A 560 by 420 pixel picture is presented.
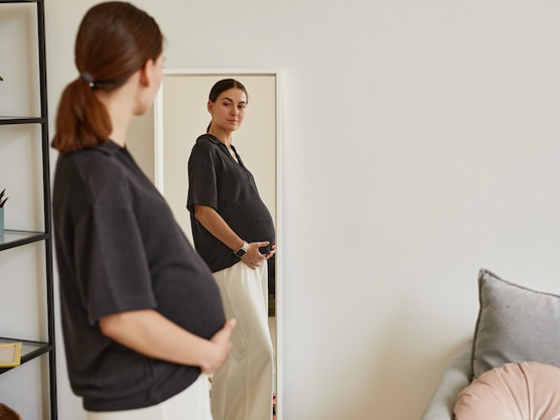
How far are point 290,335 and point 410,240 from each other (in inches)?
21.0

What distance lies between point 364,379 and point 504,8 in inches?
49.8

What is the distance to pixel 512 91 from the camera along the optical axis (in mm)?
2342

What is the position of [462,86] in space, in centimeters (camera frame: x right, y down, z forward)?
(56, -38, 238)

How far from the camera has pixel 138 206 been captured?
137cm

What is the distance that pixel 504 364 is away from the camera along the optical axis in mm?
2104

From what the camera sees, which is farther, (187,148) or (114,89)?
(187,148)

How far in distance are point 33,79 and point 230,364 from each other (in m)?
1.24

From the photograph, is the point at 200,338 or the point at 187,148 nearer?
the point at 200,338

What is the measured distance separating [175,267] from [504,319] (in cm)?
109

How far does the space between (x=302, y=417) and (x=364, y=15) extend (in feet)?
4.48

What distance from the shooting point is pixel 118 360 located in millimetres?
1425

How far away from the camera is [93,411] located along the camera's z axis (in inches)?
57.5

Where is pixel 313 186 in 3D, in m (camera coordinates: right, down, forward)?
(0.11, -0.08, 2.56)

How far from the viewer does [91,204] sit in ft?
4.28

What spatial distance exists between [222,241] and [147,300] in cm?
123

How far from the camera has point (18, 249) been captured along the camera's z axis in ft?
9.50

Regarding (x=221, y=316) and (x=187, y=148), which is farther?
(x=187, y=148)

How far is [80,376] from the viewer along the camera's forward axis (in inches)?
57.2

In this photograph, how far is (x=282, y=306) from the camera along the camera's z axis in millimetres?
2621

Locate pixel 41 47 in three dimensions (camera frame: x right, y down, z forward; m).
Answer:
(-0.83, -0.56, 2.68)
